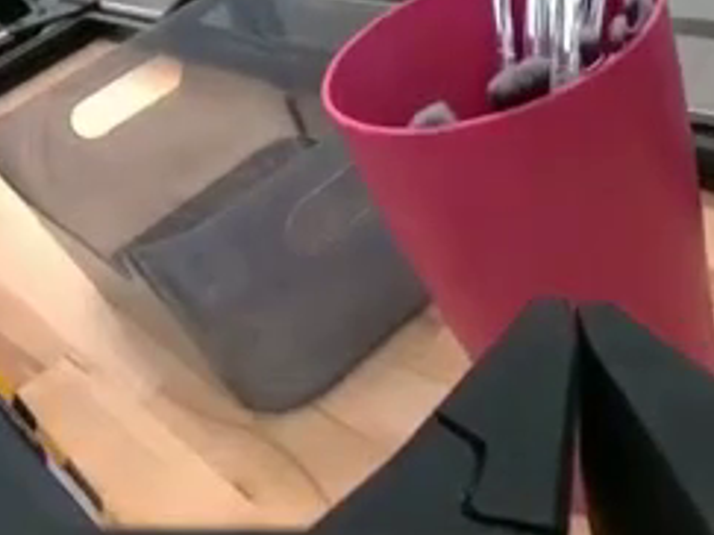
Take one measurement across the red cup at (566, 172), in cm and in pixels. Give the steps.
Actual size ≈ 6.9 cm
Endpoints: (372, 197), (695, 157)
Size in pixels = sqrt((695 - 372)^2 + (197 - 157)^2) = 325 px
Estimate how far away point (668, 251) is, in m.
0.207
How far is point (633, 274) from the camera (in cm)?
20.3
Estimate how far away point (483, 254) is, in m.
0.197
